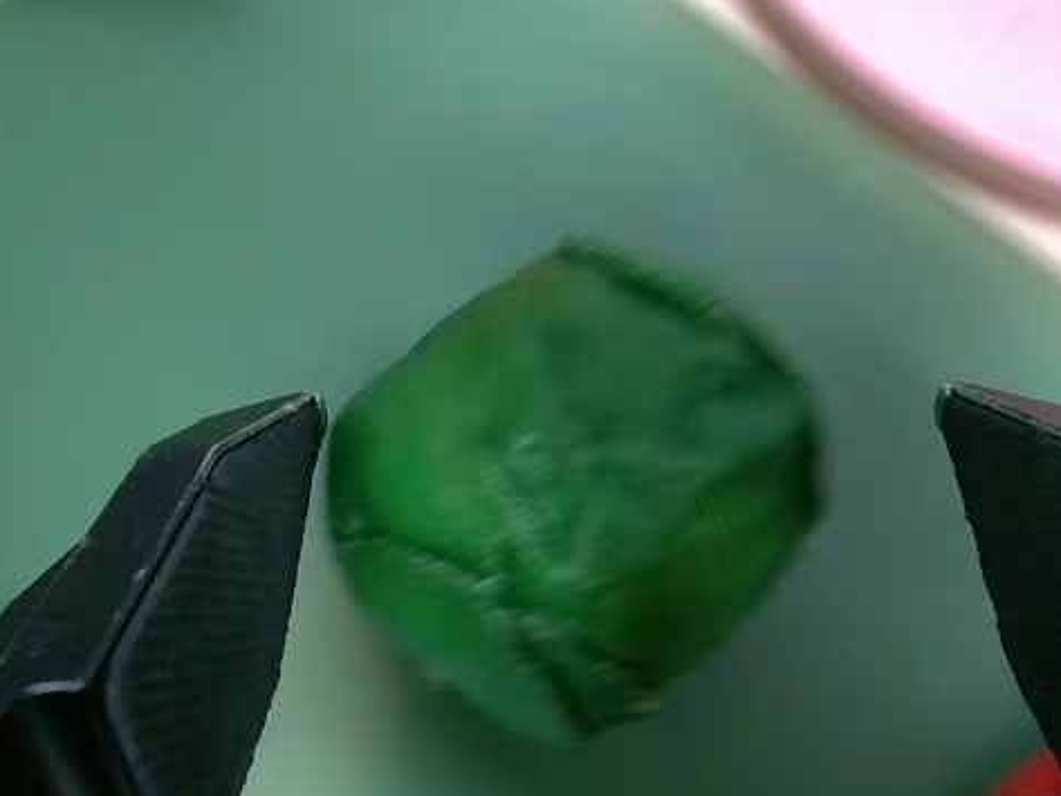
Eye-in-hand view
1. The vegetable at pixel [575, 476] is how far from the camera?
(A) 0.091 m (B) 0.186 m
(A)
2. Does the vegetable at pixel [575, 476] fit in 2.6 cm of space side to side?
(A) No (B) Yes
(A)
